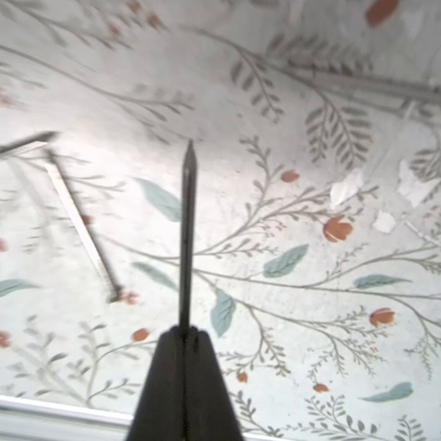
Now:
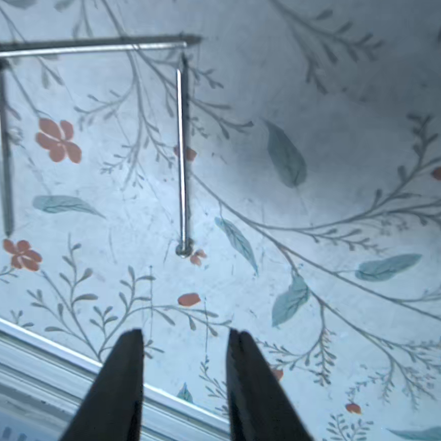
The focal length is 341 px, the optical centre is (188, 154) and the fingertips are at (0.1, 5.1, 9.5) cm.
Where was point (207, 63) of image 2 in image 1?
[69, 148]
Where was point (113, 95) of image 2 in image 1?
[9, 193]
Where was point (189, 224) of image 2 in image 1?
[111, 273]
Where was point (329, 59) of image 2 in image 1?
[159, 118]
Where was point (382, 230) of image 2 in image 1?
[266, 234]
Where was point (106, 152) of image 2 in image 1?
[22, 237]
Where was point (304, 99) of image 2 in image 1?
[155, 153]
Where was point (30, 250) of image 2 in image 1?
out of view
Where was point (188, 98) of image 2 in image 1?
[66, 178]
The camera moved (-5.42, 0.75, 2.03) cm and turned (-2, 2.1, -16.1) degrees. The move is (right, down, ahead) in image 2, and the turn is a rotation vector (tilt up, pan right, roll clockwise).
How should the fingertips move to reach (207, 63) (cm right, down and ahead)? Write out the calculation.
Same point in image 1: (69, 148)
Lens distortion: small
With the camera's turn undone = (69, 148) rotated by (2, -2.1, 16.1) degrees = (63, 101)
Parallax in x = 63 - 207 = -144 px
Pixels from centre = 63 - 188 = -125 px
Depth = (focal length * move right - pixels from centre * move ahead) / parallax = (341 * (-5.42) - (-125) * 2.03) / (-144) = (-1848.22 - (-253.75)) / (-144) = -1594.47 / (-144) = 11.1 cm
Right of the camera ≈ 0.6 cm
Down from the camera ≈ -2.8 cm
Offset = (right, down, depth) - fingertips = (0.6, -2.8, 11.1) - (0.1, 5.1, 9.5) = (0.5, -7.9, 1.6) cm
Between the fingers? no
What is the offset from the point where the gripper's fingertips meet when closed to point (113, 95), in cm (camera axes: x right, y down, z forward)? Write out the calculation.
Same point in image 1: (9, 193)
Lens distortion: small
With the camera's turn undone = (9, 193) rotated by (2, -2.1, 16.1) degrees = (-9, 128)
Parallax in x = -9 - 113 = -122 px
Pixels from centre = -9 - 188 = -197 px
Depth = (focal length * move right - pixels from centre * move ahead) / parallax = (341 * (-5.42) - (-197) * 2.03) / (-122) = (-1848.22 - (-399.91)) / (-122) = -1448.31 / (-122) = 11.9 cm
Right of the camera ≈ -2.6 cm
Down from the camera ≈ -1.9 cm
Offset = (right, down, depth) - fingertips = (-2.6, -1.9, 11.9) - (0.1, 5.1, 9.5) = (-2.7, -7.0, 2.4) cm
Between the fingers? no
